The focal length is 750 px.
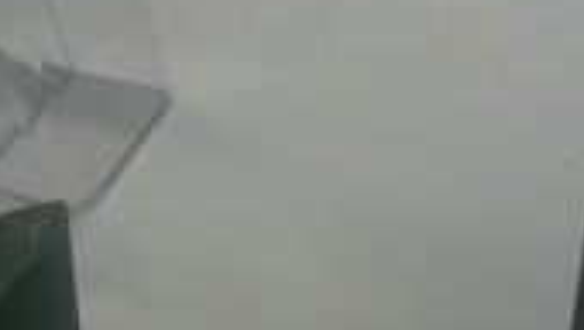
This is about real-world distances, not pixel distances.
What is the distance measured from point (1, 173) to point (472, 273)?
0.136 meters

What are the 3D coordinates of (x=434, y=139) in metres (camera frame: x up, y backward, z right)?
(0.007, -0.228, 0.043)

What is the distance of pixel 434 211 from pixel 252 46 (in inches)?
3.84

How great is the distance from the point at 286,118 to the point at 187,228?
0.171 feet

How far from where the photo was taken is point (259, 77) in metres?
0.257

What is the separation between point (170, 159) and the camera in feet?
0.760

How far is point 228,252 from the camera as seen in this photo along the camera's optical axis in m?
0.204

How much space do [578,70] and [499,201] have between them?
64 millimetres

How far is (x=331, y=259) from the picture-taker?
19.9 cm

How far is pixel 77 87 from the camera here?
0.672ft

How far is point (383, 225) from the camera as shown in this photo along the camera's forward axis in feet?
0.676

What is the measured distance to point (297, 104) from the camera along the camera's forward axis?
24.5cm

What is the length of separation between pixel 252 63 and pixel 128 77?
51 mm

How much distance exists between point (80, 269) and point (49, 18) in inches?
2.62

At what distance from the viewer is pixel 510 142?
0.738 feet

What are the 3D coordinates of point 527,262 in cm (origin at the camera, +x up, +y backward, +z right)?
(-2.6, -19.3, 6.1)

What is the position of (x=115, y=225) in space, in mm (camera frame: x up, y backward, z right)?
(-18, -214, -51)

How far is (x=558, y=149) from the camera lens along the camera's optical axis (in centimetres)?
22.1
